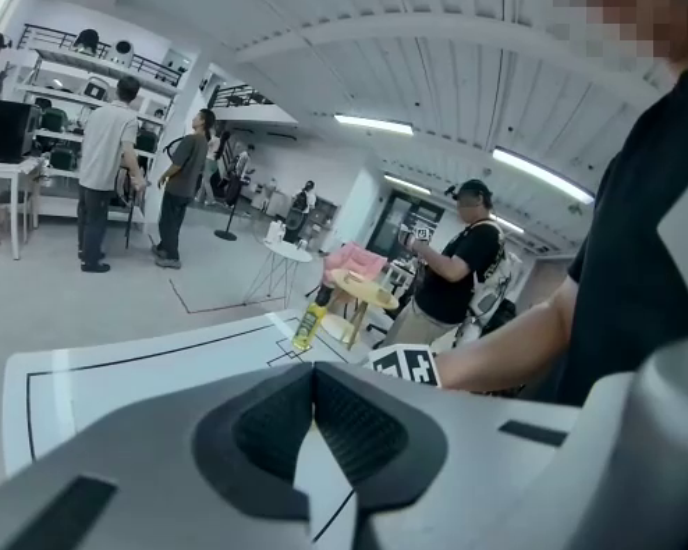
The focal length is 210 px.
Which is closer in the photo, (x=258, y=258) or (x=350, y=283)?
(x=350, y=283)

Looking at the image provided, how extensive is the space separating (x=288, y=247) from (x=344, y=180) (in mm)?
3447

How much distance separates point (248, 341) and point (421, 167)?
5033mm

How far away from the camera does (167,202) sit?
150.6 centimetres

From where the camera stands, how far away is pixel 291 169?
15.867ft

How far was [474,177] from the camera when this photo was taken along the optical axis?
3.553 m

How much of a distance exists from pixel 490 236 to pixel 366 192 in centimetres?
444.5

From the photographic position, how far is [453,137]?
2.567 metres

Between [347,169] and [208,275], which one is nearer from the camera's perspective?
[208,275]

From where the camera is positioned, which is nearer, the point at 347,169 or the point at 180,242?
the point at 180,242

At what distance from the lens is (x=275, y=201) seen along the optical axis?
4.991m

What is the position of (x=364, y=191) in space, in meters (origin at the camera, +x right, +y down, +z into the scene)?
(0.524, -2.019, 4.904)

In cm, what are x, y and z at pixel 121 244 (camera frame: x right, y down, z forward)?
(-238.2, -30.1, 151.6)

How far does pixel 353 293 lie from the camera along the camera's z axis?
4.893 feet

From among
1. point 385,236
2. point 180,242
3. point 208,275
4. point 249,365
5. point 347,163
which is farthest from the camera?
point 385,236

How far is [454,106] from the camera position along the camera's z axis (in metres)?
1.918

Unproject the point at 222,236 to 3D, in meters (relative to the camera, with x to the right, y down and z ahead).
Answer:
(-2.048, -0.652, 3.138)

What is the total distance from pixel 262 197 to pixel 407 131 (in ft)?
13.283

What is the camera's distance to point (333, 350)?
652mm

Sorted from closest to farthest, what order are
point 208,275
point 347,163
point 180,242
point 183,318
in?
point 183,318 < point 208,275 < point 180,242 < point 347,163

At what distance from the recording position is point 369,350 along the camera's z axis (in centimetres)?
222.5

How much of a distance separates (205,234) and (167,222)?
4.604 ft

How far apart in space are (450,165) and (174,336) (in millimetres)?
4544
